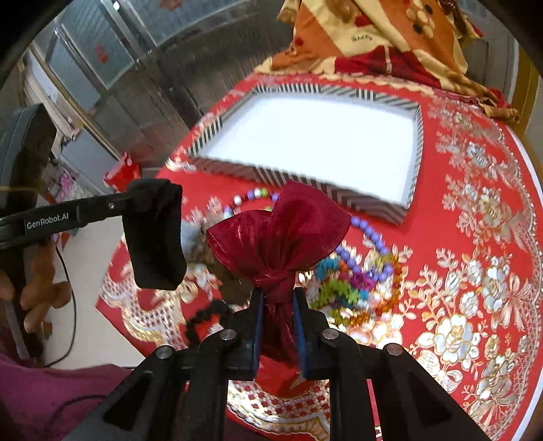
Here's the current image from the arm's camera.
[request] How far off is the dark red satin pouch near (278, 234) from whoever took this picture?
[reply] In camera coordinates, the dark red satin pouch near (278, 234) has a depth of 11.7 cm.
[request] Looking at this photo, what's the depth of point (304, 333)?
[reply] Along the camera's viewing axis, point (304, 333) is 7.9 cm out.
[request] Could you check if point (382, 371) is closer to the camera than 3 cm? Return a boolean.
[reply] false
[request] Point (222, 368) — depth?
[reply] Point (222, 368) sits 6.0 cm from the camera.
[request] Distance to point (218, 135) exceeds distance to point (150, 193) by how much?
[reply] Seen from the camera, point (218, 135) lies further off than point (150, 193) by about 18.5 cm.
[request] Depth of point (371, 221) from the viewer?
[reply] The distance from the camera to point (371, 221) comes out to 20.6 cm.
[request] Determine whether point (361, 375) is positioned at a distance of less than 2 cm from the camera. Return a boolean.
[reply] false
